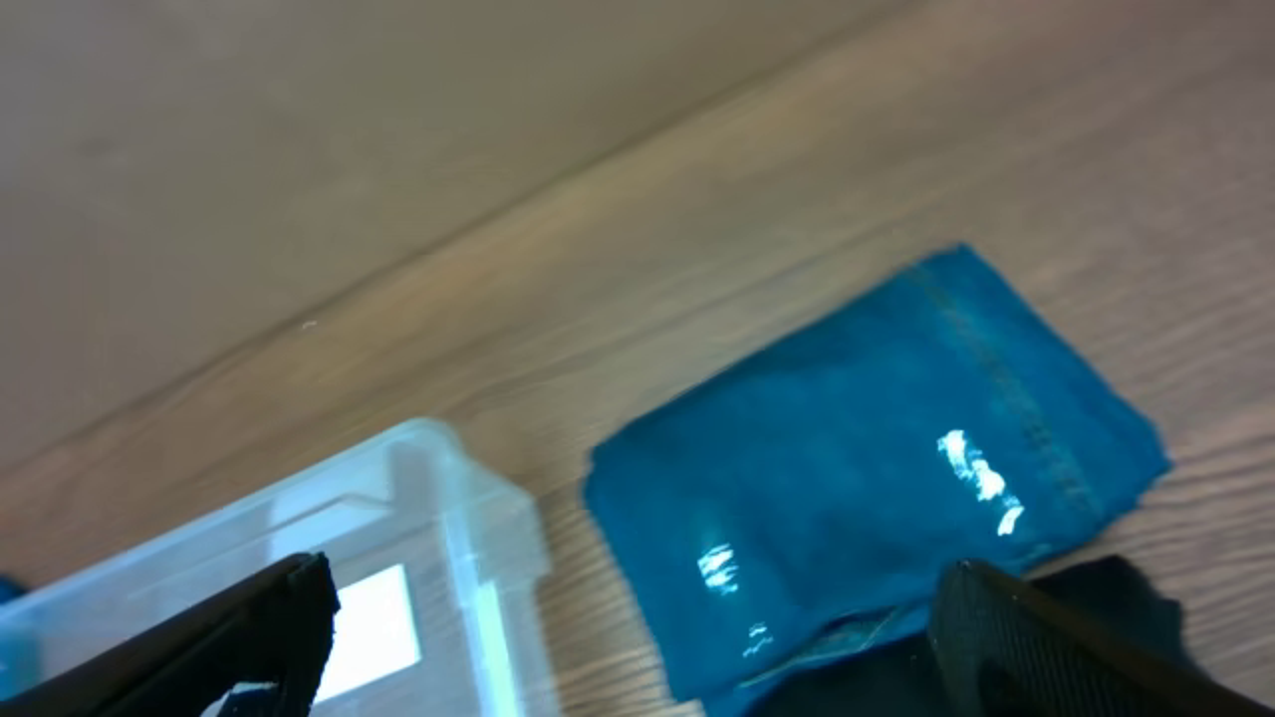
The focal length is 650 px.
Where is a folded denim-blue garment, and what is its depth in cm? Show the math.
Position in the image: (857, 478)
Edges: (634, 595), (1082, 360)
Apparent size = sqrt((1082 - 634)^2 + (595 - 360)^2) = 506 px
Physical size: about 27.1 cm
Distance = focal length * physical size / apparent size = 650 * 27.1 / 506 = 34.8 cm
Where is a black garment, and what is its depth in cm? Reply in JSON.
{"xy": [1126, 596], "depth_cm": 34.1}
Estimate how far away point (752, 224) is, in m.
0.493
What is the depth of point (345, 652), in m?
0.480
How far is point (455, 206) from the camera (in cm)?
56.4
